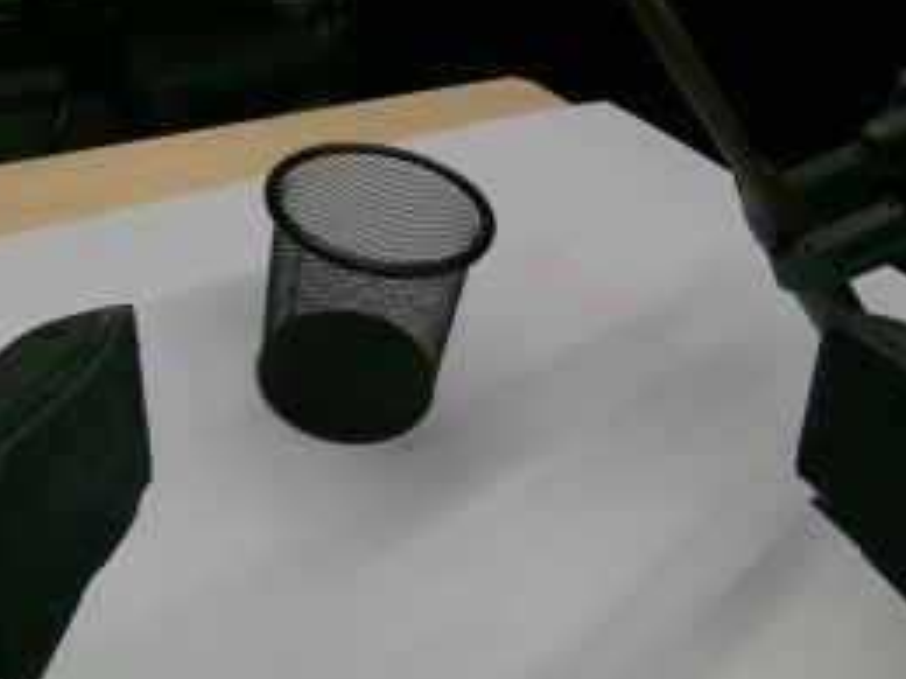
1. Planning a pinch grasp on the cup: how wide is it?
3.0 inches.
2. Looking at this picture, how long is the cup?
5.0 inches.
